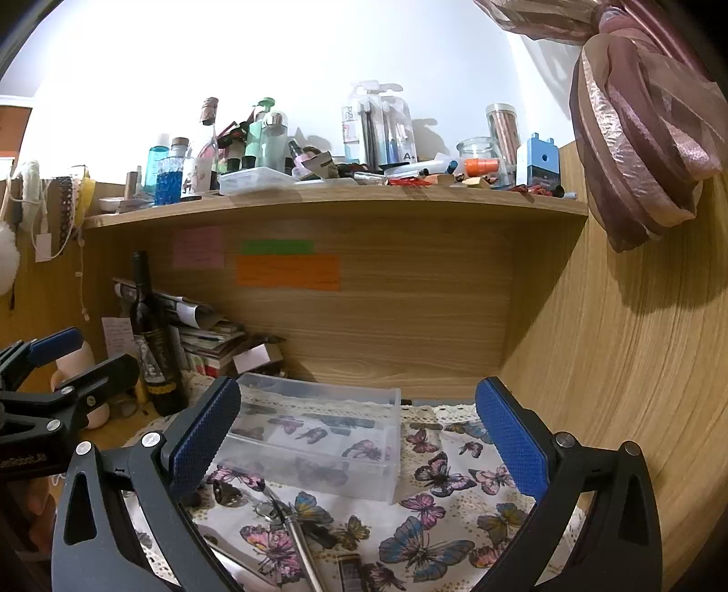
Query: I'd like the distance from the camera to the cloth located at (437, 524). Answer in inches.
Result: 9.2 in
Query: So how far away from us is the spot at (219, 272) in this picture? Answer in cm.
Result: 52.6 cm
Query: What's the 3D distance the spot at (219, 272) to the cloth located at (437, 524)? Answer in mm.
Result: 564 mm
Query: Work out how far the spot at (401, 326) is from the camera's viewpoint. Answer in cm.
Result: 50.5 cm
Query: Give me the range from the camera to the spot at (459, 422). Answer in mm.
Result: 418 mm
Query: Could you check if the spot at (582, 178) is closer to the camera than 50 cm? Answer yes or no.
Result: yes
